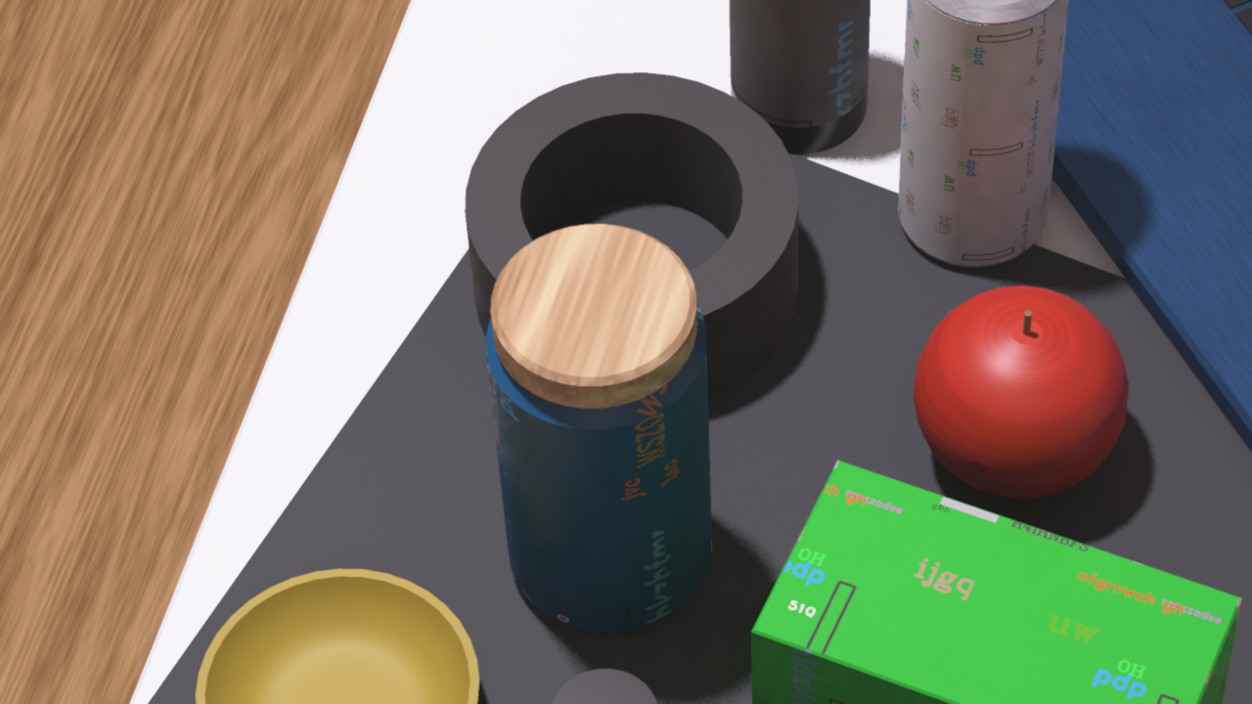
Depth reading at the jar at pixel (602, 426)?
Approx. 104.1 centimeters.
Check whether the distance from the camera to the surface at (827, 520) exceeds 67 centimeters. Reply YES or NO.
YES.
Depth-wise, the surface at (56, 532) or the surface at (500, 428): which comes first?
The surface at (500, 428).
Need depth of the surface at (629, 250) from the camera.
Approx. 105.7 centimeters.
